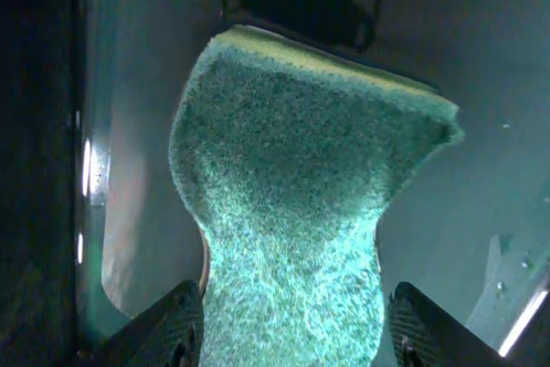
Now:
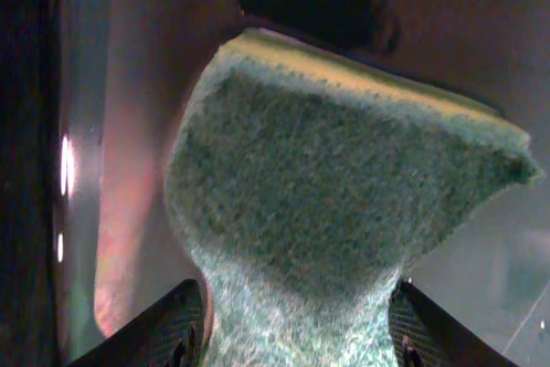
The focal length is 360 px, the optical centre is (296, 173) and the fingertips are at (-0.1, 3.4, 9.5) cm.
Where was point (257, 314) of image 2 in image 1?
[245, 259]
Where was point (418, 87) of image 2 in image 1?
[373, 71]
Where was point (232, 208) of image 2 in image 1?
[222, 165]
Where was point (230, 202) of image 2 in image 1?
[220, 160]
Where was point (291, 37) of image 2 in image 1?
[274, 33]
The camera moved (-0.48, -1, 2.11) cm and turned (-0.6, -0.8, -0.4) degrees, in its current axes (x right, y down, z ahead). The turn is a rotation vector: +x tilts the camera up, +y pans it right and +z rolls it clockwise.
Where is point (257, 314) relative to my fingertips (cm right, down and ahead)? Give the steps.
In image 1: (245, 259)
Lens distortion: small
Without the rotation = (245, 259) rotated by (0.6, 0.8, 0.4) degrees = (250, 255)
Shift in y = 255 − 314 = -59 px
Pixels from centre = 255 − 173 = 82 px
Depth = (focal length × move down − pixels from centre × move ahead) / shift = (360 × (-1) − 82 × 2.11) / (-59) = (-360 − 173.02) / (-59) = -533.02 / (-59) = 9.0 cm
Right of the camera = (x − centre x) × depth / focal length = (257 − 296) × 9.0 / 360 = -1.0 cm
Down from the camera = (y − centre y) × depth / focal length = (314 − 173) × 9.0 / 360 = 3.5 cm
From the fingertips = (right, down, depth) − fingertips = (-1.0, 3.5, 9.0) − (-0.1, 3.4, 9.5) = (-0.9, 0.1, -0.5) cm
Between the fingers? yes
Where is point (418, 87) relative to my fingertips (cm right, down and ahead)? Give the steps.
In image 1: (373, 71)
Lens distortion: small
Without the rotation = (373, 71) rotated by (0.6, 0.8, 0.4) degrees = (379, 67)
Shift in x = 379 − 418 = -39 px
Pixels from centre = 379 − 296 = 83 px
Depth = (focal length × move right − pixels from centre × move ahead) / shift = (360 × (-0.48) − 83 × 2.11) / (-39) = (-172.8 − 175.13) / (-39) = -347.93 / (-39) = 8.9 cm
Right of the camera = (x − centre x) × depth / focal length = (418 − 296) × 8.9 / 360 = 3.0 cm
Down from the camera = (y − centre y) × depth / focal length = (87 − 173) × 8.9 / 360 = -2.1 cm
From the fingertips = (right, down, depth) − fingertips = (3.0, -2.1, 8.9) − (-0.1, 3.4, 9.5) = (3.1, -5.5, -0.6) cm
Between the fingers? no
